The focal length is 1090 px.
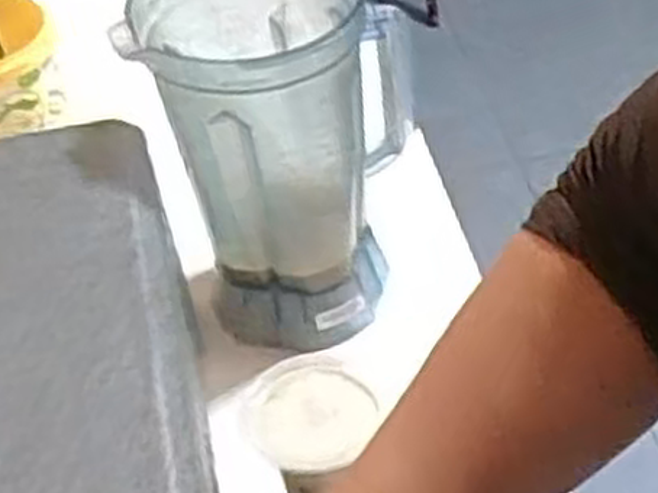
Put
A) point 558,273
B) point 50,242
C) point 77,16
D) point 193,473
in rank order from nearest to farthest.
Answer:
point 558,273 < point 193,473 < point 50,242 < point 77,16

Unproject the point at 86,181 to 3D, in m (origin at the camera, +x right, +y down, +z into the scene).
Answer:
(-0.157, -0.041, 0.743)

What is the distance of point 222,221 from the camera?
0.810m

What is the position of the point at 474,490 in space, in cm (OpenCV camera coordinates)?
(5.9, 9.9, 43.6)

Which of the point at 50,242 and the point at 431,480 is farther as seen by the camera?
the point at 50,242

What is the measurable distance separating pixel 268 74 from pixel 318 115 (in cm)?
5.6

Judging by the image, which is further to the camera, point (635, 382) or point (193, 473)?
point (193, 473)

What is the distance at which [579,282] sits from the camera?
425mm

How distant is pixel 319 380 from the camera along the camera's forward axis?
70.2cm

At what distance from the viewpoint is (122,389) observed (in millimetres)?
598

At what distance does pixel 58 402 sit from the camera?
601 millimetres

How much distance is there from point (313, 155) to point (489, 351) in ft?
1.176

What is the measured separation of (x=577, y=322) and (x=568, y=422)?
43mm

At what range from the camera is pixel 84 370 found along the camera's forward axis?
0.613 m

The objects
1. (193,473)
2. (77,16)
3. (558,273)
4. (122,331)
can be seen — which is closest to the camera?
(558,273)

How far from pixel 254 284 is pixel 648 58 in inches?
82.52

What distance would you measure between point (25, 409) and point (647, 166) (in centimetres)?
36.6

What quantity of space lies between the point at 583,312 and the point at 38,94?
74.6 centimetres

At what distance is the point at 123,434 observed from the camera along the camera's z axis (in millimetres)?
576

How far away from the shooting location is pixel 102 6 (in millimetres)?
1687

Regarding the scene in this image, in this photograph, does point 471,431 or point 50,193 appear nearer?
point 471,431

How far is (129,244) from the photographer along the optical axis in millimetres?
692

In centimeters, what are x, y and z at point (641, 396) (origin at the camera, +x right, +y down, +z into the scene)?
(12.8, 6.1, 43.6)
